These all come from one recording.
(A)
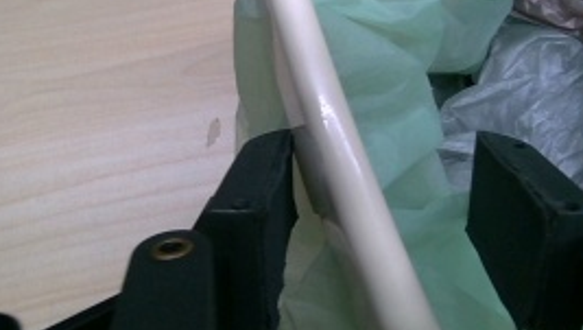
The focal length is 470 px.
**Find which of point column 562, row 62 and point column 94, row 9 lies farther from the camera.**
Point column 94, row 9.

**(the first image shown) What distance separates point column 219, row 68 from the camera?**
0.261 metres.

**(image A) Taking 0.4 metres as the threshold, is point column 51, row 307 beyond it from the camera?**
No.

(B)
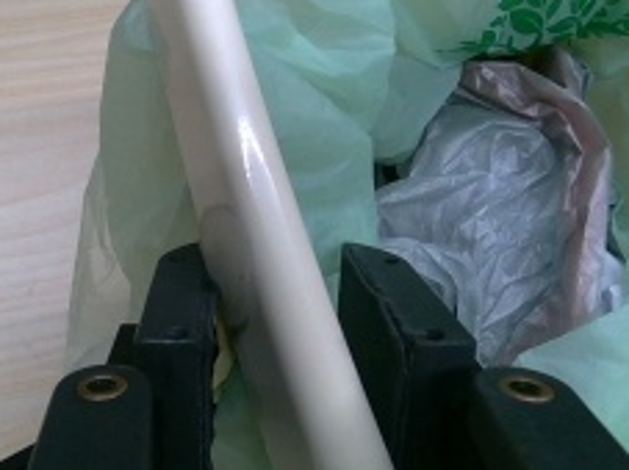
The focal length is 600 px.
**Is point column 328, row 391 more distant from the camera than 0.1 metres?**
No.

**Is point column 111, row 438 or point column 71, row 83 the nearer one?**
Point column 111, row 438.

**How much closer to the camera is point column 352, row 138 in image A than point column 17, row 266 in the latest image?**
0.122 metres.

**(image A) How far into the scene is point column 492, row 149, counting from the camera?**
0.086 metres.

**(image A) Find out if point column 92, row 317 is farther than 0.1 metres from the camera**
No.

